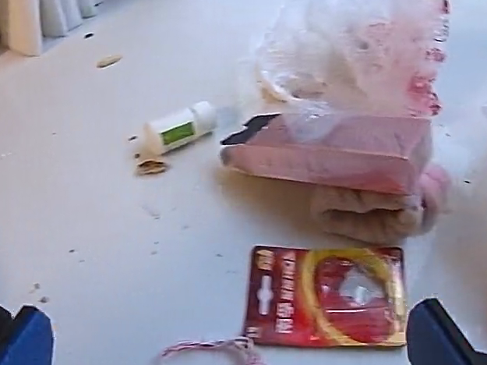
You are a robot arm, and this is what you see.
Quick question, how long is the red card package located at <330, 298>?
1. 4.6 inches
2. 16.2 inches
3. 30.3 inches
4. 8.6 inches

1.

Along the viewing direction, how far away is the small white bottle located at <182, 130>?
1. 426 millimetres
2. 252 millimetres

1.

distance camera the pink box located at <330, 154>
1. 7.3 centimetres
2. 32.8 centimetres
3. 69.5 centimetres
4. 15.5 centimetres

2.

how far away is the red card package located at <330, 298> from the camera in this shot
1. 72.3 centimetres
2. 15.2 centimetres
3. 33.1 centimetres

3.

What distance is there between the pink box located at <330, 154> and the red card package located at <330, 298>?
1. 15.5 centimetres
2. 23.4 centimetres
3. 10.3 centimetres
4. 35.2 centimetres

3.

